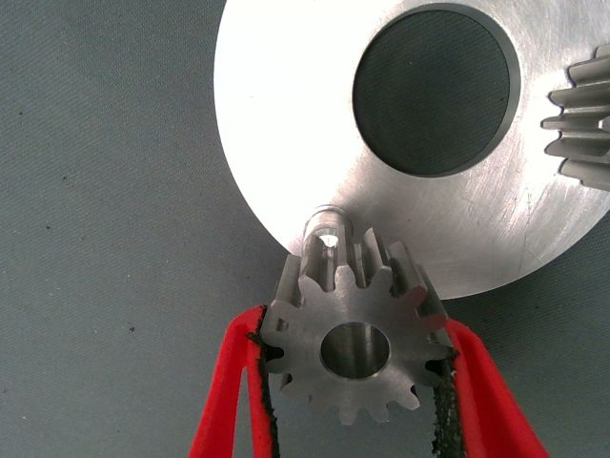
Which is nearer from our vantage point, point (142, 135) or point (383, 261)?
point (383, 261)

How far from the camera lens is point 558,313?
13.8cm

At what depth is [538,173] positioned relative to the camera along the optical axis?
0.381 feet

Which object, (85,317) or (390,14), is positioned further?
(85,317)

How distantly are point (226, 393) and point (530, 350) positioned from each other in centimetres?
12.7

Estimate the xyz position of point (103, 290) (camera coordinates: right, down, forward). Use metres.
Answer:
(-0.081, 0.022, 0.143)

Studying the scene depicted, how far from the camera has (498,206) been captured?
12.0 cm

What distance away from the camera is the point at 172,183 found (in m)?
0.130

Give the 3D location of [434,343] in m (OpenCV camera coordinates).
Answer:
(0.026, 0.024, 0.078)

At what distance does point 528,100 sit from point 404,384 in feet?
0.297

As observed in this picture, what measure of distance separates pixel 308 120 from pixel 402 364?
0.248ft

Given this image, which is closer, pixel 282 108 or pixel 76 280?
pixel 282 108

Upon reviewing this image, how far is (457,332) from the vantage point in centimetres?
8.2

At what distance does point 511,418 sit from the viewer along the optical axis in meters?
0.063

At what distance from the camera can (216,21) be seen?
0.114m

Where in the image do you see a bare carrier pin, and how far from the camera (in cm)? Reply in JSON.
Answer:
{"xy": [328, 225], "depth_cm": 10.9}

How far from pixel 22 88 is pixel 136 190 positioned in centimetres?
4.9

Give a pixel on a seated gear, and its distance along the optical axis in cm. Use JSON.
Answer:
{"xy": [582, 119], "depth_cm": 9.7}

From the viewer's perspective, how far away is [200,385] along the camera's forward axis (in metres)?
0.153
